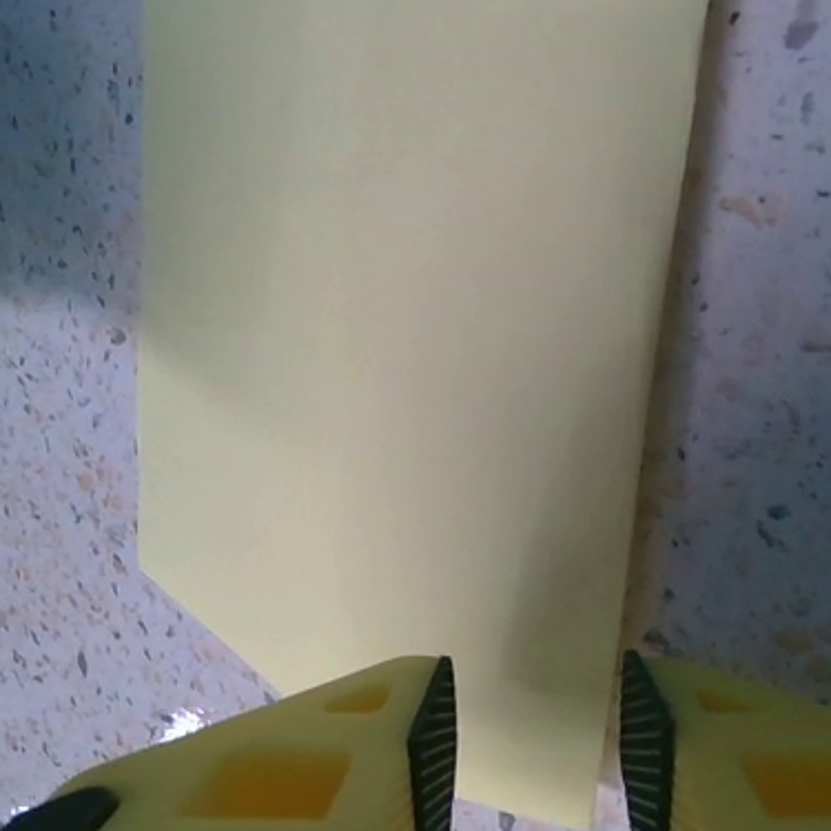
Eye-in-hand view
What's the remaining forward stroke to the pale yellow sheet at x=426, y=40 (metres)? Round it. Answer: I'd say 0.04 metres.
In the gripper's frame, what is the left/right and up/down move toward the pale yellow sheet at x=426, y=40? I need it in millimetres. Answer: The gripper should go 14 millimetres to the left and 62 millimetres up.
